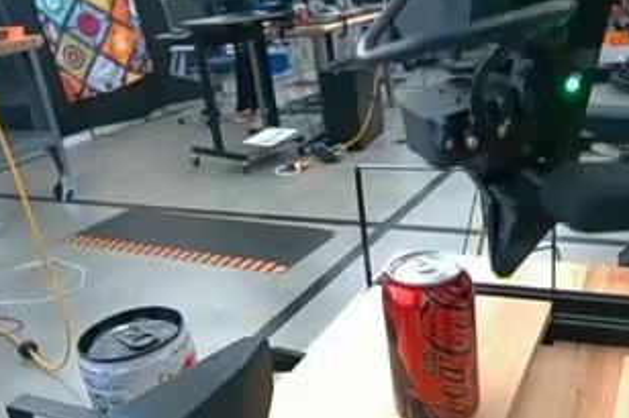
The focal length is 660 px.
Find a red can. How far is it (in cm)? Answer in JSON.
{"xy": [427, 286], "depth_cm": 44.8}
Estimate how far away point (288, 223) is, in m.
3.46
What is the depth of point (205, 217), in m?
3.65
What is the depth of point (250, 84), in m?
4.68
